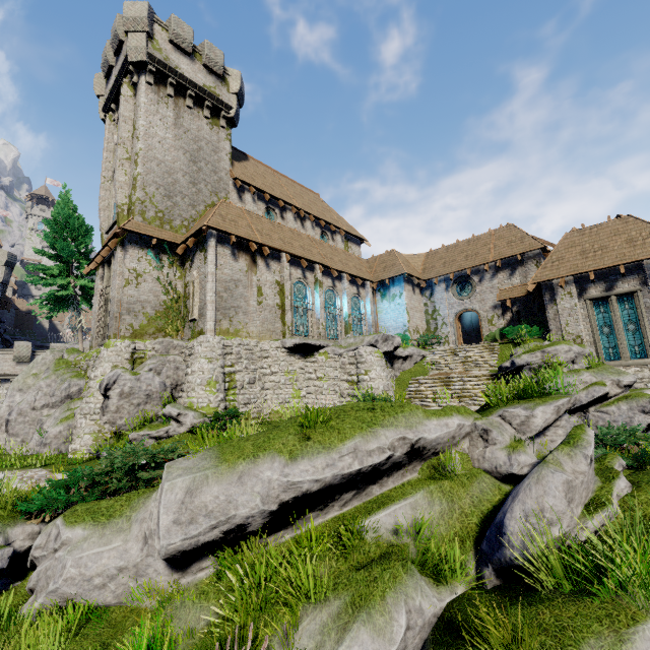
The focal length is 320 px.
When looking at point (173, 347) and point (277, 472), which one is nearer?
point (277, 472)

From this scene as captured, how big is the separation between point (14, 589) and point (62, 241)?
75.3ft

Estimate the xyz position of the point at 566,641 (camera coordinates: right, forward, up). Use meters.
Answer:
(2.57, 3.46, -3.37)

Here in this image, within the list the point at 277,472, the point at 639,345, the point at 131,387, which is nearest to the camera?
the point at 277,472

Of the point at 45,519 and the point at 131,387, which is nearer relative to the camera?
the point at 45,519

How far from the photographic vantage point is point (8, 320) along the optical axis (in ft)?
211

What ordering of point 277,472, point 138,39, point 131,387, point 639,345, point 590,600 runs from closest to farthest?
point 590,600
point 277,472
point 131,387
point 639,345
point 138,39

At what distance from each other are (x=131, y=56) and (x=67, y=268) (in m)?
14.9

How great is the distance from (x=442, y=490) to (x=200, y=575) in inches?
195

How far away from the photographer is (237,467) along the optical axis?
20.4 ft

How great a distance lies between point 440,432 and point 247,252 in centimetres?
1524

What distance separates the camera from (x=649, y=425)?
36.4 feet

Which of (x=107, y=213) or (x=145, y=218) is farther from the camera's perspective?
(x=107, y=213)

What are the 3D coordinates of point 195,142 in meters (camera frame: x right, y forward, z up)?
(-8.41, 21.11, 11.84)

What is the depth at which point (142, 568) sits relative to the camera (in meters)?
6.04

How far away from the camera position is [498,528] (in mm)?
5137

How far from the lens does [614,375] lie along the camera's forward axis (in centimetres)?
1215

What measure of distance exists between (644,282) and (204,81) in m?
28.5

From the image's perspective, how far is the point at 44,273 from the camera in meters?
23.5

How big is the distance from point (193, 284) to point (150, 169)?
7.36 metres

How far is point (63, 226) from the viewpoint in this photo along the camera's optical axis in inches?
949

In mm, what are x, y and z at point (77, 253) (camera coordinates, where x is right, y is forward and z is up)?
(-18084, 23766, 5236)

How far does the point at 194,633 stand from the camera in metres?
5.23
